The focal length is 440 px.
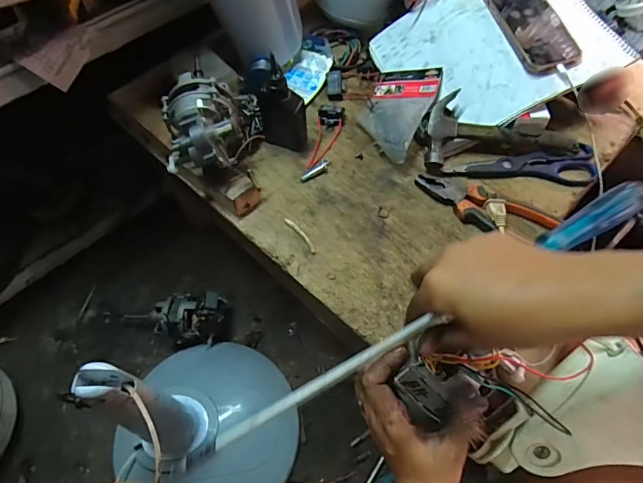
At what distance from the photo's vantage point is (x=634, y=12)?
79.6 cm

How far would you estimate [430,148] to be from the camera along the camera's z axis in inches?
23.01

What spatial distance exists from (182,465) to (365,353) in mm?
491

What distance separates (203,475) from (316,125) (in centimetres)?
54.2

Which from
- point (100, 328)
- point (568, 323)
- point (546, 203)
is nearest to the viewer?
point (568, 323)

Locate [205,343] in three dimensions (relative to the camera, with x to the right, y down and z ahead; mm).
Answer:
(-212, 186, 798)

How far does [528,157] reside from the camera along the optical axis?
593 mm

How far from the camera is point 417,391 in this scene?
14.88 inches

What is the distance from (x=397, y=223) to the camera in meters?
0.557

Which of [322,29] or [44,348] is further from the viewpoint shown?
[44,348]

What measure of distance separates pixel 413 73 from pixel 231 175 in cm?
31.9

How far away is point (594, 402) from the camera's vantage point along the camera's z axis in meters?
0.347

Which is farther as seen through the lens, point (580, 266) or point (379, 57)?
point (379, 57)

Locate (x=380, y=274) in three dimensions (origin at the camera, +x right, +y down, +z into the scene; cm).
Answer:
(7.1, 3.9, 52.0)

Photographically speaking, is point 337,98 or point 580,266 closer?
point 580,266

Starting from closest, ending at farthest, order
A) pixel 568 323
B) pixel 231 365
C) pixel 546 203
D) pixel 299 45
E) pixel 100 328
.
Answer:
pixel 568 323 → pixel 546 203 → pixel 299 45 → pixel 231 365 → pixel 100 328

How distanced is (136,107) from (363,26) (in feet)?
1.239

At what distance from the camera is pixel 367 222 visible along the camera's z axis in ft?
1.828

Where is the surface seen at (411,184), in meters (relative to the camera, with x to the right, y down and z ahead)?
(0.121, -0.077, 0.589)

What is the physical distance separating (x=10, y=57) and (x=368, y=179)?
501mm

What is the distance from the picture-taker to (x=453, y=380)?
362 mm

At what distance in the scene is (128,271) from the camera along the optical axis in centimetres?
91.6

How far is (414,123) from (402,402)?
0.378 m
